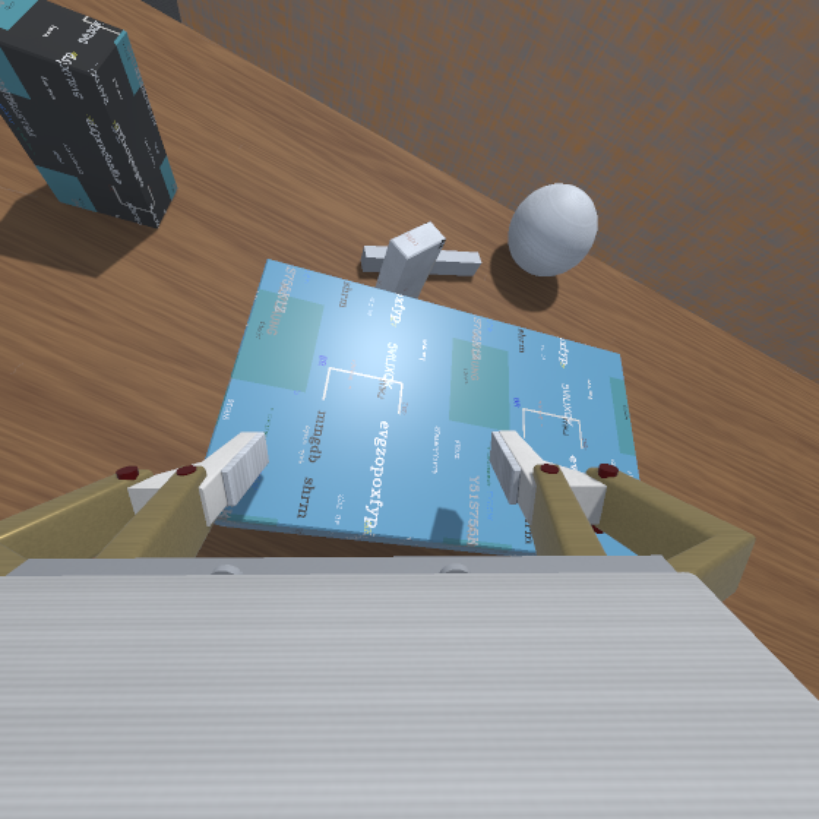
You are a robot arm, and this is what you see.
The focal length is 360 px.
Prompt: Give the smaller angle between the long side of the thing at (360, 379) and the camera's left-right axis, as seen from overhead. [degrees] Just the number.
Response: 5

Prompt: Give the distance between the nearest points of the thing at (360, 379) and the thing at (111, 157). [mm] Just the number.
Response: 100

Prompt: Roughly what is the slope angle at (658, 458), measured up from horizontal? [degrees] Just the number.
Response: 0

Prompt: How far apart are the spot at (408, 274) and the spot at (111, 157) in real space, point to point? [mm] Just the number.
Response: 163

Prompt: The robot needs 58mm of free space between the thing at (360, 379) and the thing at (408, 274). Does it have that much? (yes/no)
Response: No

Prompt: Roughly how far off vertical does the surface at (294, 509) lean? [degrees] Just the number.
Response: 90

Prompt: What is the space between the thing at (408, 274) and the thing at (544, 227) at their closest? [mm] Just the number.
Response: 86

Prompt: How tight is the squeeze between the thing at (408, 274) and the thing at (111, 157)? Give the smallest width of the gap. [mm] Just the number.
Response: 138

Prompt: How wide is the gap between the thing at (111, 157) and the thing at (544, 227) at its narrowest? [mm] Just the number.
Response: 236

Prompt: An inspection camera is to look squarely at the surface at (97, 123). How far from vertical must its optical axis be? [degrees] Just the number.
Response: 90

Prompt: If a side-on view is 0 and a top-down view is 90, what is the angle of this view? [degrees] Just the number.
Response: 64

